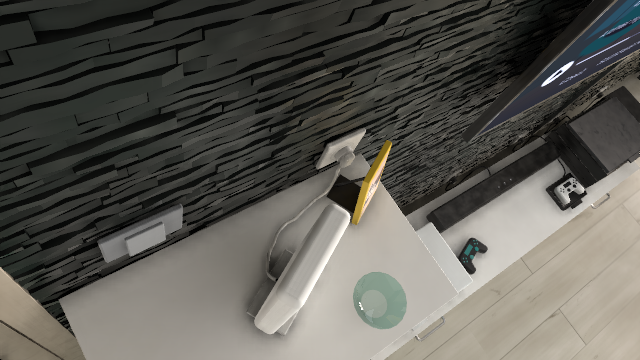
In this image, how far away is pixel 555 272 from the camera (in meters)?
2.394

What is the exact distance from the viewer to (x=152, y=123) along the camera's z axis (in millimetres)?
494

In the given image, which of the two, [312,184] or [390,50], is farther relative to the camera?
[312,184]

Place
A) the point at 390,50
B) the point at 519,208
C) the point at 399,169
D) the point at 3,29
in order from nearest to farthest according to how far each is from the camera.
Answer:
the point at 3,29 → the point at 390,50 → the point at 399,169 → the point at 519,208

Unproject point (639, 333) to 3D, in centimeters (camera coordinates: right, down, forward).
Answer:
(154.9, 74.4, 236.5)

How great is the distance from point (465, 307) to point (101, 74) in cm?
207.7

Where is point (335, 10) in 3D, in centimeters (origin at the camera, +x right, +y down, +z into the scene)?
(1.6, -17.8, 51.2)

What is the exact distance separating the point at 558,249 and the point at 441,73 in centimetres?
194.3

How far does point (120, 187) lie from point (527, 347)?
2110mm

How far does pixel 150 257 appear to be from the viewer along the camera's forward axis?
2.642ft

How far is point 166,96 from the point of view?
47.5cm

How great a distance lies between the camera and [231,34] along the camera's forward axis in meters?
0.446

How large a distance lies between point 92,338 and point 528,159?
1967 millimetres

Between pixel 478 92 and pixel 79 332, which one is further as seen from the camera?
pixel 478 92

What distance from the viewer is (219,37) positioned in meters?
0.439

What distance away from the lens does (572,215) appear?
7.183 ft

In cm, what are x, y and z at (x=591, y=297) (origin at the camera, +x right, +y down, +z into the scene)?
(132.8, 57.5, 238.5)

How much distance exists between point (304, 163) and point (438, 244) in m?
1.090

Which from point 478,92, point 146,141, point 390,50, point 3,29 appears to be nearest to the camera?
point 3,29

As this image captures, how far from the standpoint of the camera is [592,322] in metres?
2.323

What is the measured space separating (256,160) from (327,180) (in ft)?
0.777

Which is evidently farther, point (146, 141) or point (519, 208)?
point (519, 208)

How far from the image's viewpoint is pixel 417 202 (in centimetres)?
236.4
